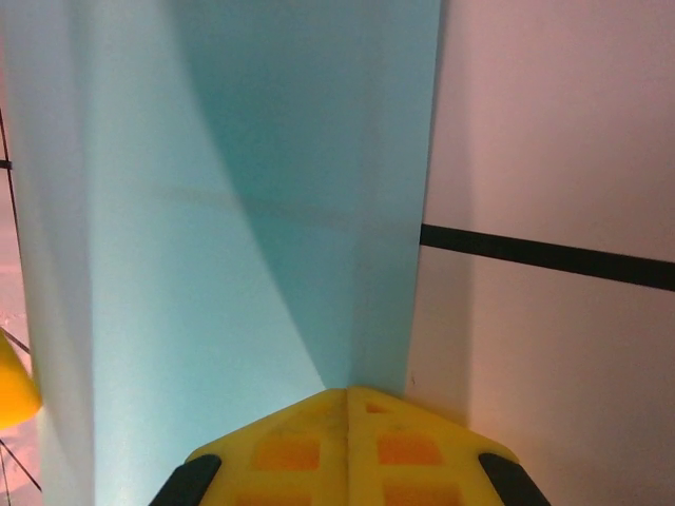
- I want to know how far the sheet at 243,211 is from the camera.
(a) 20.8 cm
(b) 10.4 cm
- b
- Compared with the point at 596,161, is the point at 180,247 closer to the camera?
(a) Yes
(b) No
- b
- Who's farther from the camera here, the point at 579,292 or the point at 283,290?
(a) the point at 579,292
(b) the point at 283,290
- b
